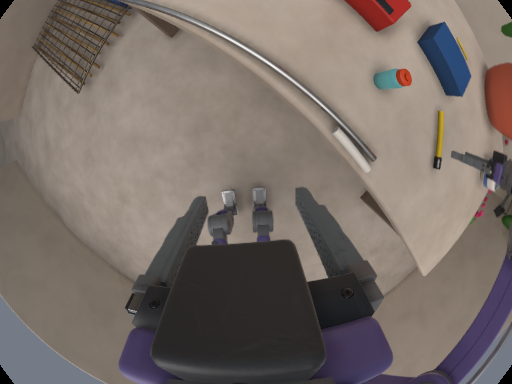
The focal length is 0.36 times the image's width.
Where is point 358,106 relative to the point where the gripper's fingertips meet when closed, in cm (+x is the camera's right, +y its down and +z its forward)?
(21.5, -18.3, 14.6)

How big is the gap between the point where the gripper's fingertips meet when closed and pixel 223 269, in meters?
0.128

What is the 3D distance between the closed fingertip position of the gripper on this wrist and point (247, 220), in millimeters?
1143

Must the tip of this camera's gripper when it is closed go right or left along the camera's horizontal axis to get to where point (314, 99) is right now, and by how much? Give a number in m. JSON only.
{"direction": "right", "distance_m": 0.111}

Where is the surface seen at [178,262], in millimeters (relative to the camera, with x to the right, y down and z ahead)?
(-43, 39, 93)

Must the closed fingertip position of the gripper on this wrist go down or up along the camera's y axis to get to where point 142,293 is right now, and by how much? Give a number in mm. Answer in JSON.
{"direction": "down", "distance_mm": 38}

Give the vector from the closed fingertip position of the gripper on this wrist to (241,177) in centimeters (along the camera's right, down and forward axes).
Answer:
(-8.7, -9.9, 100.0)

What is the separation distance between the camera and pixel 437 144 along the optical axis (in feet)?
1.083

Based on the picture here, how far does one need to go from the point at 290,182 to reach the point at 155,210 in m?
0.995

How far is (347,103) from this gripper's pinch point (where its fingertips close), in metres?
0.300

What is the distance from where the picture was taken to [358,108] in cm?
31.6

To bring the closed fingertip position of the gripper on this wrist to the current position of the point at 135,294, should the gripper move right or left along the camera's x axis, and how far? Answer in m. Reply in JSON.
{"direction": "left", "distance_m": 0.050}

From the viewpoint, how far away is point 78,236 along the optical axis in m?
1.363

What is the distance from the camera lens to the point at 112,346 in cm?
87.5

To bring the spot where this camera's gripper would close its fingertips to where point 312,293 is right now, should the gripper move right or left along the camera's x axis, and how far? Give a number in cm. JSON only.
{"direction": "right", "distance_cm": 2.3}

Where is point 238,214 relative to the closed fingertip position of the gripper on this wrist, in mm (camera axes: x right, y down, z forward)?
(-116, 148, 1104)

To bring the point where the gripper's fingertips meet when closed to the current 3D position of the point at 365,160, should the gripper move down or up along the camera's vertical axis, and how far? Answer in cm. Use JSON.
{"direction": "up", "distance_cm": 7.3}

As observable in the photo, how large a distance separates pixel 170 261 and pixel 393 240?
6.625ft

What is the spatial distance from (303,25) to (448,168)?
1.971ft

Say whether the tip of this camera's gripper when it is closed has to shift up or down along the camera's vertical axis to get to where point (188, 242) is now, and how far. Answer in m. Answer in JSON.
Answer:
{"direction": "down", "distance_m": 0.025}
